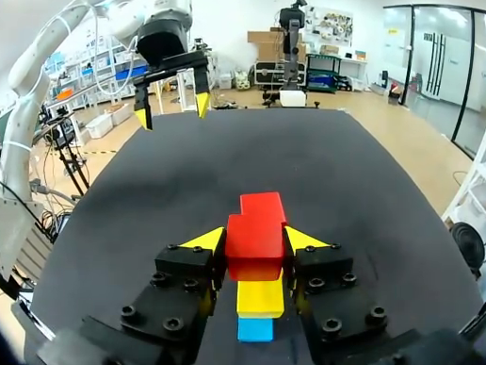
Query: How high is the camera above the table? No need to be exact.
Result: 22 centimetres
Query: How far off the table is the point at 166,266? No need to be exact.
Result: 15 centimetres
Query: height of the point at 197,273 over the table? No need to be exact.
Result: 15 centimetres
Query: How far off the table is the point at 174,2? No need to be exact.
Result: 32 centimetres
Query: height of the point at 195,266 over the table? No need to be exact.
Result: 15 centimetres
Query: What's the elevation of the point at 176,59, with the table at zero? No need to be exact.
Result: 20 centimetres
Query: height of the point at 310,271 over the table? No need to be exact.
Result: 15 centimetres
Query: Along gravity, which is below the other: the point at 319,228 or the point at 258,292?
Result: the point at 319,228
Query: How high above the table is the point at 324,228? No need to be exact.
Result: 0 centimetres
